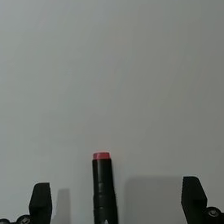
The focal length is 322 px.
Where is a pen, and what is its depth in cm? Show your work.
Position in the image: (103, 205)
Opposite edges: (92, 205), (117, 203)
Span in the image = √((117 - 92)² + (205 - 203)²) = 25 px
True span ≈ 1.8 cm
Depth = focal length × true span / span in the image = 322 × 1.8 / 25 = 23.2 cm
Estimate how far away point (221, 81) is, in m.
0.320
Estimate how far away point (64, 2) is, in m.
0.333
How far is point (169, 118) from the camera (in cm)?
29.8
